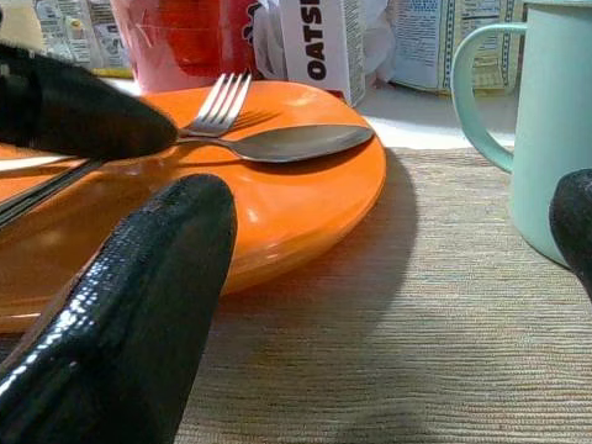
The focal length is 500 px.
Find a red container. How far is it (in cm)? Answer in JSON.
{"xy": [185, 30], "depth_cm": 33.6}
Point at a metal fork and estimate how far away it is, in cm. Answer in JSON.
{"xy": [217, 114], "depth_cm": 27.0}
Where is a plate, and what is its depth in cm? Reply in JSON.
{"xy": [291, 218], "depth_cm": 16.5}
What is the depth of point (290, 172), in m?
0.205
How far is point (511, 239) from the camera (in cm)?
16.8
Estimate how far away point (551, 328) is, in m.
0.126
